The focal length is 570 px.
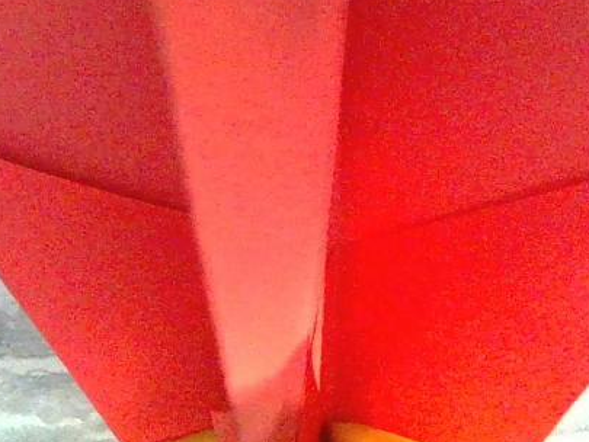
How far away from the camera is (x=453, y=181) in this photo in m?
0.071

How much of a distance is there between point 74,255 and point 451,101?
52 mm

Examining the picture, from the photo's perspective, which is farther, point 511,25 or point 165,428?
point 165,428

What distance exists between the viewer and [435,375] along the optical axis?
82 mm

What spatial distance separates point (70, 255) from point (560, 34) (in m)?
0.065

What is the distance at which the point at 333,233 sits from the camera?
0.077m

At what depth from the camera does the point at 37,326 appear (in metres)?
0.080

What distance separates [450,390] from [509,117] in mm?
39

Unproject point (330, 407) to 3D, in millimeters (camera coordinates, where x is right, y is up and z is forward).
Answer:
(6, -29, 87)

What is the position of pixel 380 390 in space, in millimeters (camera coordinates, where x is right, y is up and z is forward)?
(13, -25, 84)

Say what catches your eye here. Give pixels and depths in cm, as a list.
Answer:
- plane (490, 255): 7.4 cm

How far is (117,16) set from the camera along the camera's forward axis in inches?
2.53

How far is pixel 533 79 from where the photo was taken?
66 mm

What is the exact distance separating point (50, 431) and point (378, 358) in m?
0.053

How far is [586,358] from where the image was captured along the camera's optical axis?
0.255 feet

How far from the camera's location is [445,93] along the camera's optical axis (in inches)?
2.68

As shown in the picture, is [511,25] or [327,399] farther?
[327,399]
